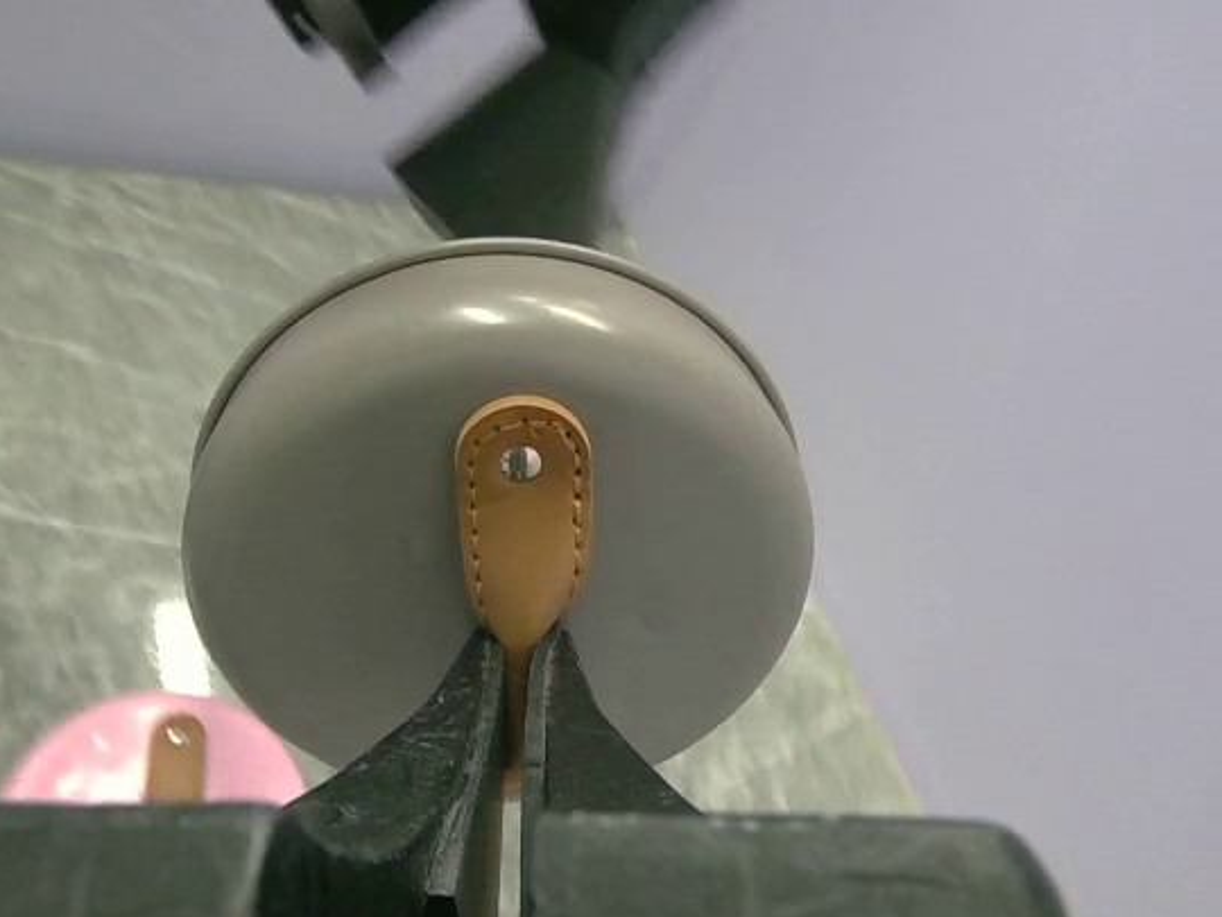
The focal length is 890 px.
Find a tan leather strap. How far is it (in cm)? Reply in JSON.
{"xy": [177, 741], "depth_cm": 31.8}
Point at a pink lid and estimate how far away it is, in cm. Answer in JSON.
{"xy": [91, 759], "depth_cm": 30.5}
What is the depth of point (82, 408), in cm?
56.2
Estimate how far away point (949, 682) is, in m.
0.654
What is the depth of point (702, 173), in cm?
85.7
